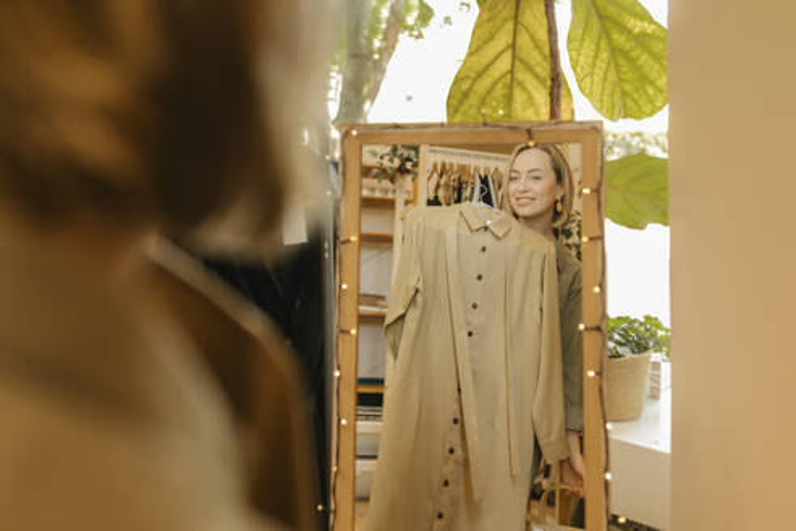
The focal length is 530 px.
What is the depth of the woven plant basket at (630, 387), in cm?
136.6
